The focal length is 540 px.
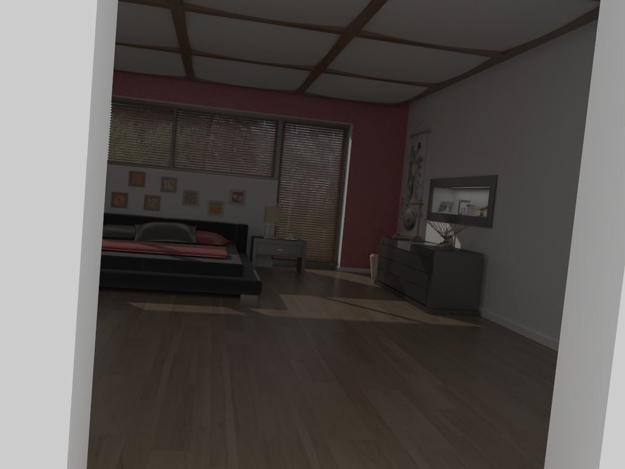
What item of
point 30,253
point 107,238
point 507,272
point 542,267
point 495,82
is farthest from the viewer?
point 107,238

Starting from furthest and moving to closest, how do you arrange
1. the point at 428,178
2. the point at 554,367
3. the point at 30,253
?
1. the point at 428,178
2. the point at 554,367
3. the point at 30,253

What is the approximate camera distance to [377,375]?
10.2ft

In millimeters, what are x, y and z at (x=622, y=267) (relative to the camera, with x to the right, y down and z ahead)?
(730, 78, 1273)

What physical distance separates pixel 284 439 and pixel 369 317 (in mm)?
2597

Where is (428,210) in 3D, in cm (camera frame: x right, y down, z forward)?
(144, -29, 674)

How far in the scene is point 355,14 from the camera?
403 centimetres

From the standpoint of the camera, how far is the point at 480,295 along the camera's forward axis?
534 centimetres

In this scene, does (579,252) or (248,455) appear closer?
(579,252)

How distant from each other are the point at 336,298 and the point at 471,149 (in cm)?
213

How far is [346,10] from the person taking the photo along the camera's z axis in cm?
390

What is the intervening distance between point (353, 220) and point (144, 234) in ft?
9.60

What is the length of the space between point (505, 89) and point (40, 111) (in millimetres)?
4918

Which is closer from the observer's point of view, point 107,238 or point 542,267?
point 542,267

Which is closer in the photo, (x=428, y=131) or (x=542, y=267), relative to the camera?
(x=542, y=267)

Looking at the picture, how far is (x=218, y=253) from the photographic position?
5.47 meters

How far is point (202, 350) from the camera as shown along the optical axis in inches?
129

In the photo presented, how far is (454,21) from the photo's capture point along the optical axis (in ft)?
12.6

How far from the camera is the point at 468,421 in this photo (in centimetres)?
254

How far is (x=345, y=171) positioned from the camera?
785 centimetres

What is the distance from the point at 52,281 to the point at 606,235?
4.14 ft

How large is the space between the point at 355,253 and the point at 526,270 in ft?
11.2

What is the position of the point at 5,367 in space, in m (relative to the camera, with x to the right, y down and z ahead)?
(-0.59, 0.26, 1.04)
